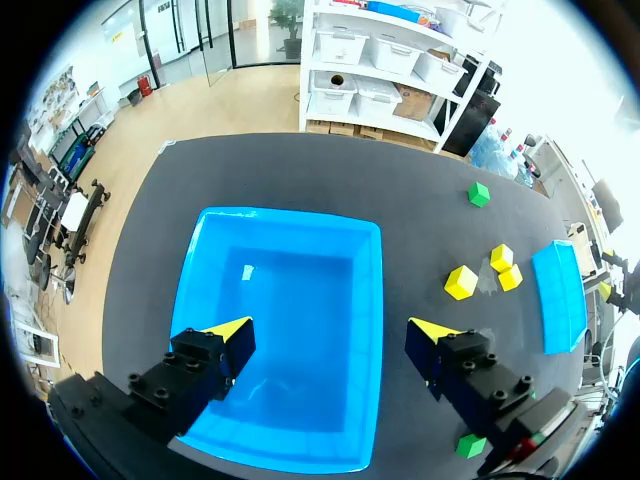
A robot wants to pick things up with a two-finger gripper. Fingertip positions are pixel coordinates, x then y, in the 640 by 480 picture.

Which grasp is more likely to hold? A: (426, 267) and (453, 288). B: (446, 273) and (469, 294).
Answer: B

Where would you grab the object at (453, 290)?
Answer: [[443, 270], [472, 297]]

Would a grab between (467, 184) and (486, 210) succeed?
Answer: Yes

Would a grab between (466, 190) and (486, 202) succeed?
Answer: Yes

